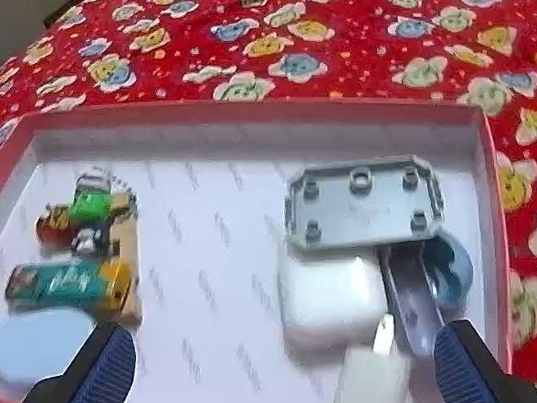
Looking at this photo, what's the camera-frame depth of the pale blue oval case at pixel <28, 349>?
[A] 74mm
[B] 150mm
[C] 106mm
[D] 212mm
[D]
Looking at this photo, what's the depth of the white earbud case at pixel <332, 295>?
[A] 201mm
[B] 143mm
[A]
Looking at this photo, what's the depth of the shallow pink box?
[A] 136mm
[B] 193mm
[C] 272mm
[C]
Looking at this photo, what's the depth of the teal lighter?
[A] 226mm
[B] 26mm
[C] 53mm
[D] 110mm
[A]
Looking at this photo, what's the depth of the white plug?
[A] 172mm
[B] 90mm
[A]
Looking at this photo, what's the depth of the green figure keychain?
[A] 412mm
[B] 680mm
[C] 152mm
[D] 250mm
[D]
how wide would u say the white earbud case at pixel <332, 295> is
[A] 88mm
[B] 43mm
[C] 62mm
[B]
